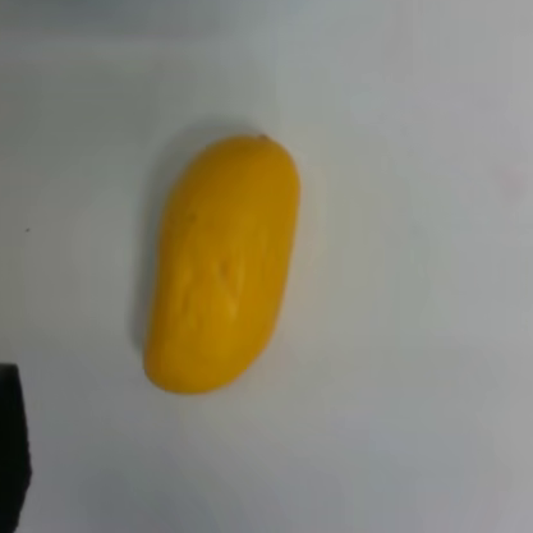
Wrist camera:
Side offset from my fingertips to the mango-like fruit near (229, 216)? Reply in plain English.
Something like 2.4 centimeters to the left.

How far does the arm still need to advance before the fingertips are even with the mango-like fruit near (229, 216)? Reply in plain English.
Still 16.5 centimeters.

